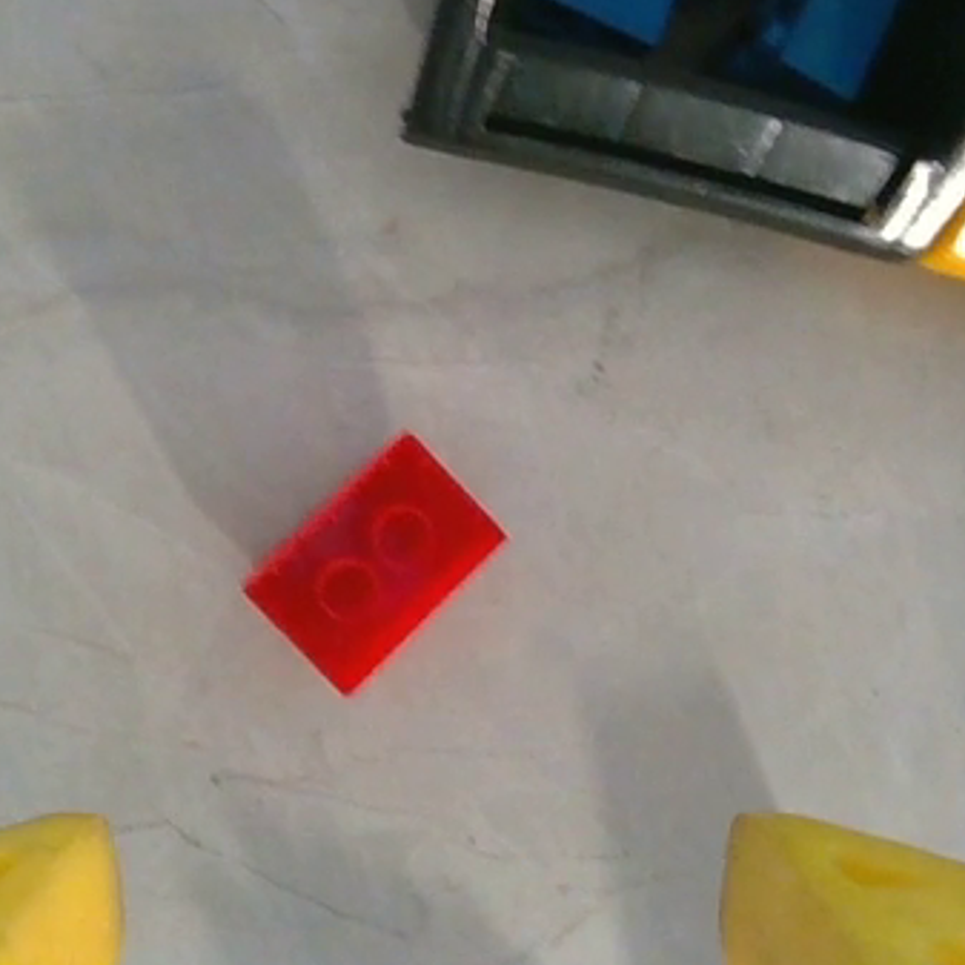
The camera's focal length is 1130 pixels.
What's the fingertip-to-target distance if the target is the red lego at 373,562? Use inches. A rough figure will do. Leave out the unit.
6
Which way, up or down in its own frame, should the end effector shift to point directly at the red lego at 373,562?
down
